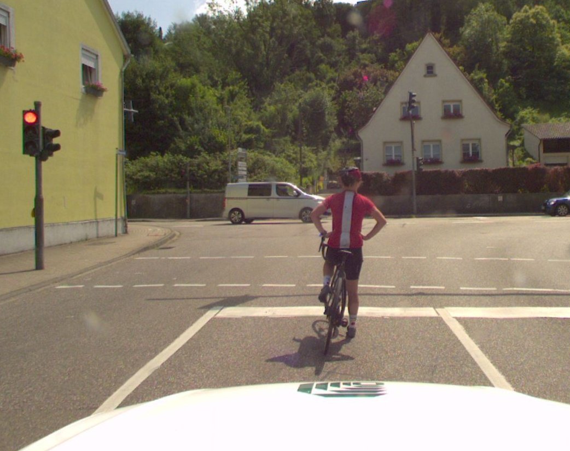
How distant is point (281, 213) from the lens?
23751 millimetres

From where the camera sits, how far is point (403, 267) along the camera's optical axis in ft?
31.4

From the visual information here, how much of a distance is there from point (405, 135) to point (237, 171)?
11.4 m

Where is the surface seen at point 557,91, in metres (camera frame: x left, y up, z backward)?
(-37.89, 18.31, -69.30)

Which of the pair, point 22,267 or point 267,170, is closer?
point 22,267

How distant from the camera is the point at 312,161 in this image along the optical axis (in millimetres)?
49198

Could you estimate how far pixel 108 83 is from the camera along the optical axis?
17.6 m

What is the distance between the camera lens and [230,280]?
8.92 meters

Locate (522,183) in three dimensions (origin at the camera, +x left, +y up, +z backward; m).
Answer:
(-13.26, 2.29, -28.34)

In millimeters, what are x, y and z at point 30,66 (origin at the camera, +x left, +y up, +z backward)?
(6385, 4010, -13803)

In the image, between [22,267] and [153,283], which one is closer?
[153,283]

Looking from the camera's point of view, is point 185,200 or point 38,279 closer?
point 38,279

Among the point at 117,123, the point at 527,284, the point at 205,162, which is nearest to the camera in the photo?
the point at 527,284

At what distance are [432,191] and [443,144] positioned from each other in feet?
20.9

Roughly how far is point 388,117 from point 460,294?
29.2 m

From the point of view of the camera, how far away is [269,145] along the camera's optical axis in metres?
54.5

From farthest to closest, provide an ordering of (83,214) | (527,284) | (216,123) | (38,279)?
(216,123), (83,214), (38,279), (527,284)

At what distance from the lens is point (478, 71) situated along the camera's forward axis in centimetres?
6906

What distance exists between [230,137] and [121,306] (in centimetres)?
3117

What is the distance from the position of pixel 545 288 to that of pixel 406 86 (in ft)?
96.3

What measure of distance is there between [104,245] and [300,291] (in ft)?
28.8

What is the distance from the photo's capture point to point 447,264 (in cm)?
972

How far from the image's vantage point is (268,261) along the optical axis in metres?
10.9
